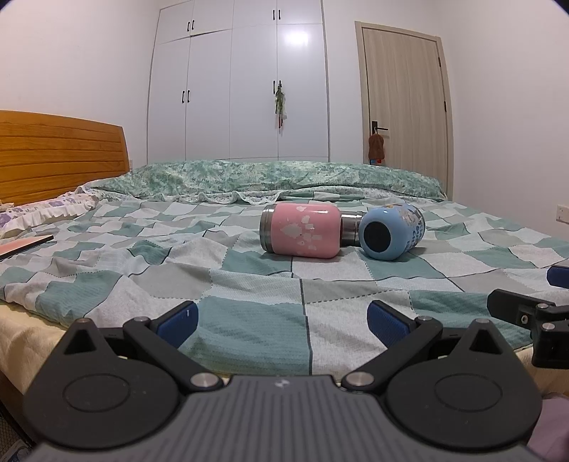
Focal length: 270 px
What distance is the spot located at 391,232 from the camera at in millimetres?
355
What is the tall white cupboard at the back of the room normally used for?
Storing clothes and other belongings
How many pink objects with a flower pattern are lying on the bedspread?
There is one pink object with a flower pattern.
between the wooden headboard located at 61,153 and the white wardrobe located at 241,89 which is further from camera
white wardrobe
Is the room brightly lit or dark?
The room is brightly lit.
